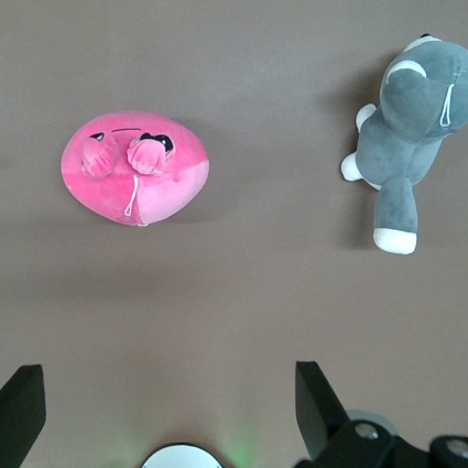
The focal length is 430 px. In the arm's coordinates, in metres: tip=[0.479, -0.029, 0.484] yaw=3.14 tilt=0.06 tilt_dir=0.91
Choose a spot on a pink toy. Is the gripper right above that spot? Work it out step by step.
Pink toy: at (133, 164)
Going straight down, the gripper lands at: (199, 203)
Offset right in the picture ≈ -0.064 m
Offset up in the picture ≈ 0.066 m
Picture right, in the arm's axes = (cos(yaw), sin(yaw)) = (cos(3.14), sin(3.14)) = (-1.000, 0.002)
Picture up, in the arm's axes = (-sin(yaw), cos(yaw)) = (-0.002, -1.000)
Move = offset right × picture right + offset up × picture up = -0.064 × (-1.000, 0.002) + 0.066 × (-0.002, -1.000) = (0.064, -0.066) m
New position = tip + move = (0.479, -0.029) + (0.064, -0.066) = (0.543, -0.095) m
Distance to move = √(0.064² + (-0.066)²) = 0.092 m
Lined up (within 0.02 m)? 0.092 ≥ 0.02, so no
